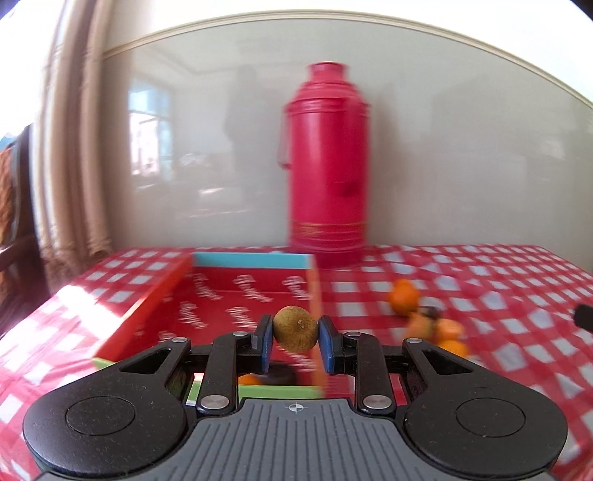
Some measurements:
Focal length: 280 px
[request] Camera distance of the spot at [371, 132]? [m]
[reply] 0.543 meters
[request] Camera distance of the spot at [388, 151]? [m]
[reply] 0.554 meters
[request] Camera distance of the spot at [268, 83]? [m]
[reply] 0.513 meters
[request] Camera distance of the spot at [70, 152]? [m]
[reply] 0.458 meters
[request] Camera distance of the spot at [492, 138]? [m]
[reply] 0.523 meters
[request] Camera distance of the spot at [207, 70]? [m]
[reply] 0.500 meters
